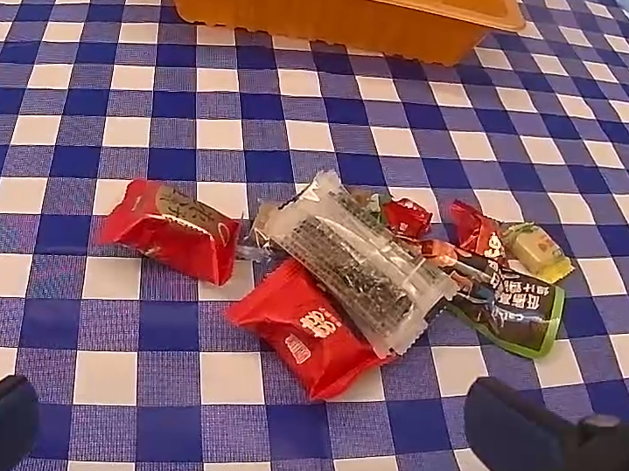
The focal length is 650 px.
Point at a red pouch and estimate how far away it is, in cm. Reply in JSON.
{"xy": [315, 340], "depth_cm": 27.6}
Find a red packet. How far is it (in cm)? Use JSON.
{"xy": [171, 231], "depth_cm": 30.6}
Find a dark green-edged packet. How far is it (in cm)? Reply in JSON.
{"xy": [512, 309], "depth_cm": 30.9}
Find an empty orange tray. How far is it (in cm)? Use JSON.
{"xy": [332, 8], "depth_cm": 43.2}
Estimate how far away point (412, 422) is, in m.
0.281
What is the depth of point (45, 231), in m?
0.332
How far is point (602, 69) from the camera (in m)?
0.509
